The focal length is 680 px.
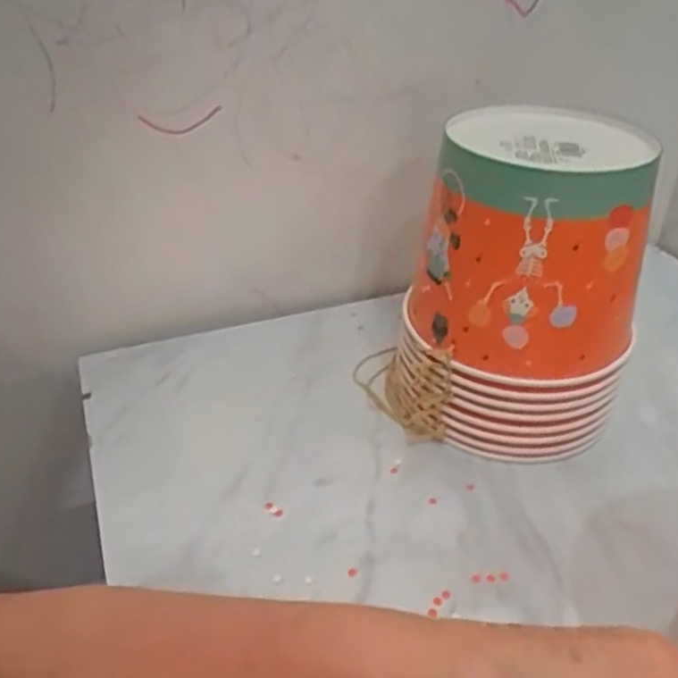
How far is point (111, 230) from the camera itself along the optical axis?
22.00 inches

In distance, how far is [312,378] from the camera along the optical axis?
1.764ft

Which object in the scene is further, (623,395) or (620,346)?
(623,395)

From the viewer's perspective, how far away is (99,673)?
282mm

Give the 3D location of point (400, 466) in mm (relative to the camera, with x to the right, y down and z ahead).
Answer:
(42, 87, 462)

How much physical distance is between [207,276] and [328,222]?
11.5cm

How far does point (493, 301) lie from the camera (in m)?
0.413

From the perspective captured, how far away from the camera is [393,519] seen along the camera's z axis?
42.7 centimetres

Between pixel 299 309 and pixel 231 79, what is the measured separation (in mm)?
221

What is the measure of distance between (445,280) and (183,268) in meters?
0.254

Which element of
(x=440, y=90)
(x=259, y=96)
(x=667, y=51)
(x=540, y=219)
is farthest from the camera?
(x=667, y=51)

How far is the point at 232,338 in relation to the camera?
0.583 m

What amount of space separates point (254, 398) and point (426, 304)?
15.3 centimetres

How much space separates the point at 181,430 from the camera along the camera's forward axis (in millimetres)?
487

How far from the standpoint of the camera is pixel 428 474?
1.500ft

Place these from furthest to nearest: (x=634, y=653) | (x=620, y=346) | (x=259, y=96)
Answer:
(x=259, y=96) → (x=620, y=346) → (x=634, y=653)

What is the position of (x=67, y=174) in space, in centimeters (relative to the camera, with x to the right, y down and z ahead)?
(-21.3, -12.9, 53.3)

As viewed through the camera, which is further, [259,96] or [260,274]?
[260,274]

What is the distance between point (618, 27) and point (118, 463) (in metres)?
0.557

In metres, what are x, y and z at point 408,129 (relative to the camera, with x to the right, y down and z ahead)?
(0.059, -0.177, 0.571)

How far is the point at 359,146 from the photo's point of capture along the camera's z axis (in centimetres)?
56.5

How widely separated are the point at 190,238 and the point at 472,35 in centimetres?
28.3

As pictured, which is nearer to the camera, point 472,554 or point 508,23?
point 472,554
